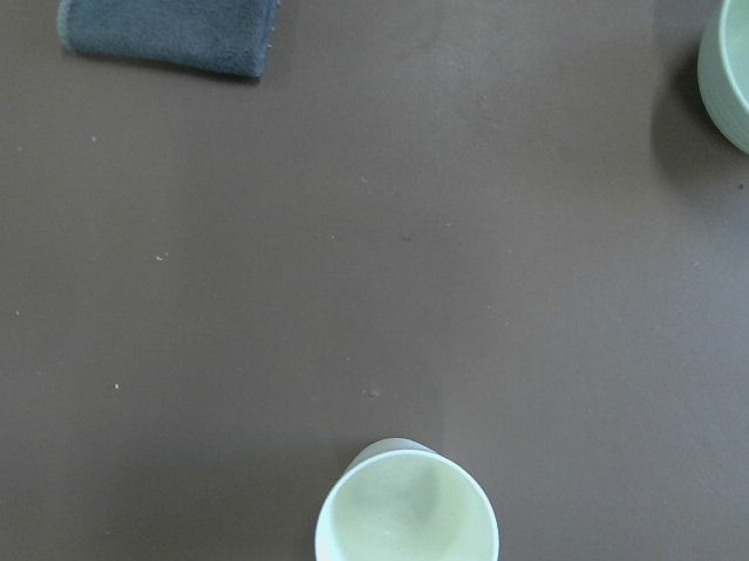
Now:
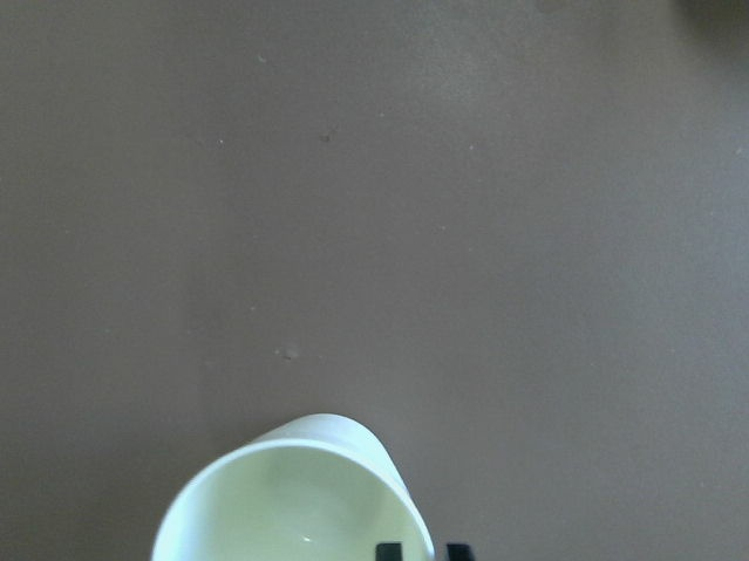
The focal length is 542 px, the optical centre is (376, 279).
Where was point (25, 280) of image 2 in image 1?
[181, 328]
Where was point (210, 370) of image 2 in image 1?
[315, 401]
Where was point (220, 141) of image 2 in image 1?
[331, 235]
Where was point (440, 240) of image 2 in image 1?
[485, 315]
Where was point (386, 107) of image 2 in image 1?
[450, 218]
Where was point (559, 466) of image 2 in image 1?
[564, 484]
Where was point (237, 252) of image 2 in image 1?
[339, 316]
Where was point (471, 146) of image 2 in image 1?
[510, 250]
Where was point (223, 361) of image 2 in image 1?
[325, 395]
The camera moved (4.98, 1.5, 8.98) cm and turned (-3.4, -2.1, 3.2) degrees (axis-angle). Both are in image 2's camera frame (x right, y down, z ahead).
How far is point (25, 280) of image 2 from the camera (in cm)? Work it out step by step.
Match in image 1: (181, 328)
Lens distortion: small
Without the rotation = (181, 328) rotated by (3.4, 2.1, -3.2) degrees = (206, 305)
Shift in x = 206 - 25 = 181 px
Pixels from centre = 206 - 376 = -170 px
Depth = (focal length × move right - pixels from centre × move ahead) / shift = (542 × 4.98 - (-170) × 8.98) / 181 = (2699.16 - (-1526.6)) / 181 = 4225.76 / 181 = 23.3 cm
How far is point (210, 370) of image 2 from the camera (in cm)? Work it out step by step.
Match in image 1: (315, 401)
Lens distortion: small
Without the rotation = (315, 401) rotated by (3.4, 2.1, -3.2) degrees = (342, 370)
Shift in x = 342 - 210 = 132 px
Pixels from centre = 342 - 376 = -34 px
Depth = (focal length × move right - pixels from centre × move ahead) / shift = (542 × 4.98 - (-34) × 8.98) / 132 = (2699.16 - (-305.32)) / 132 = 3004.48 / 132 = 22.8 cm
